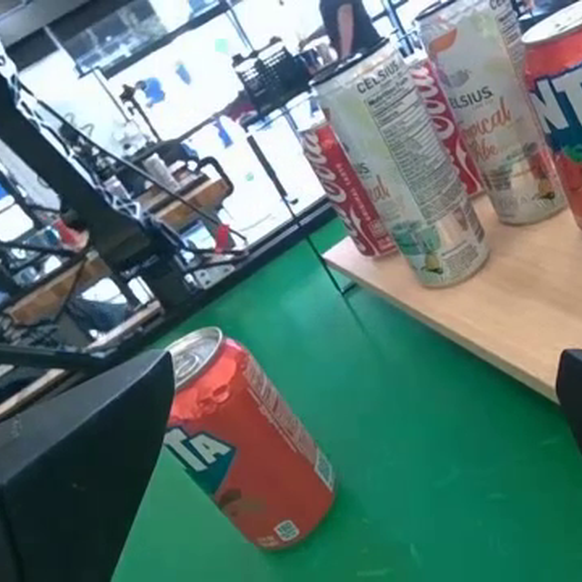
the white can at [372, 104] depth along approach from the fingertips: 21.8 cm
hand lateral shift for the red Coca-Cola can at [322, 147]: Left: 1.4 cm
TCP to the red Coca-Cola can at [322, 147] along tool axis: 31.4 cm
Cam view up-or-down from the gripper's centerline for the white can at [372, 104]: Up
